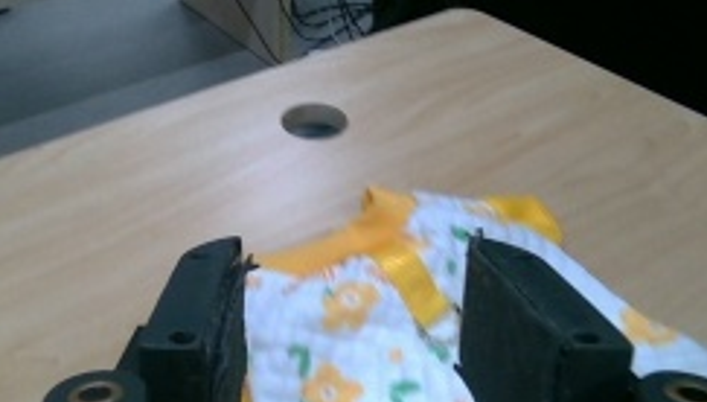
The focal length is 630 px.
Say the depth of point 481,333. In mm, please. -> roughly 96mm
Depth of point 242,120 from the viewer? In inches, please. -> roughly 18.4in
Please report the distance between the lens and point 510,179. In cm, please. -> roughly 43.2cm
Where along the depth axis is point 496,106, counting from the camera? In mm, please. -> roughly 502mm
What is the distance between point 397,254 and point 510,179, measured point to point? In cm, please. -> roughly 14.5cm
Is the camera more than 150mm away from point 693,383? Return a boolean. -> false
